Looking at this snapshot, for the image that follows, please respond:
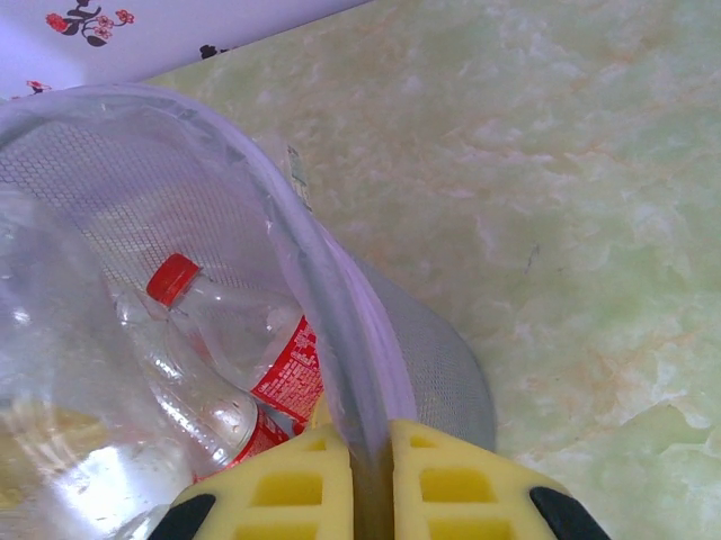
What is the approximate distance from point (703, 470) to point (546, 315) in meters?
0.131

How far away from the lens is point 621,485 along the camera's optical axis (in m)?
0.287

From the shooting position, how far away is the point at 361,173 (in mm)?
428

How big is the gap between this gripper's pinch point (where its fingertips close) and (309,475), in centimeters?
2.4

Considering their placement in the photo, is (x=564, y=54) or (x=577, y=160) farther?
(x=564, y=54)

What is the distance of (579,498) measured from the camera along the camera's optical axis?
0.968ft

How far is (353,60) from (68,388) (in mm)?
398

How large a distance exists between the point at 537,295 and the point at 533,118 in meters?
0.151

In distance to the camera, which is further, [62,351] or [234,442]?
[234,442]

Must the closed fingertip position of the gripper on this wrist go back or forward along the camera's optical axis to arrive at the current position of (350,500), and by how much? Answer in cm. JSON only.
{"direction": "back", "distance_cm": 3.0}

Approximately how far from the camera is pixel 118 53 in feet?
1.944

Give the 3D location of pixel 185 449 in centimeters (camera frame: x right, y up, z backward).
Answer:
(-11.0, -11.1, -26.9)

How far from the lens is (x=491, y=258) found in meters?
0.357

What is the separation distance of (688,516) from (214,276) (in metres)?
0.328

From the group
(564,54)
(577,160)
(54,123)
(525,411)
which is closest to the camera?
(54,123)

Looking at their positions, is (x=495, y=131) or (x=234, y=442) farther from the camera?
(x=495, y=131)

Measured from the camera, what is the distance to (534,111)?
1.209 ft

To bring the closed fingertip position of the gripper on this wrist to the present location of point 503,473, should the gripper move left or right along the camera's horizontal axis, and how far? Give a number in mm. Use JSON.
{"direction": "right", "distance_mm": 20}

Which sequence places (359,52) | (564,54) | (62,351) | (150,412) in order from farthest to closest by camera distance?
(359,52) > (564,54) > (150,412) > (62,351)

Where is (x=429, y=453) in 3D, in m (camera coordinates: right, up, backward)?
(0.011, -0.031, -0.075)

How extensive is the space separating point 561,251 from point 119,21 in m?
0.579

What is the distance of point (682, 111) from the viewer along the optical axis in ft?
1.055

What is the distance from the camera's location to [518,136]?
0.370 meters

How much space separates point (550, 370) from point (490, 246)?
0.348ft

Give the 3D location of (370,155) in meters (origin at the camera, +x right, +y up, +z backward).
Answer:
(0.006, 0.113, -0.429)

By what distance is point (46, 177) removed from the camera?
0.629ft

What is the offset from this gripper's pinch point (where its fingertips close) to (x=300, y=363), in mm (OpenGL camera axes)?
(-39, -18, -164)
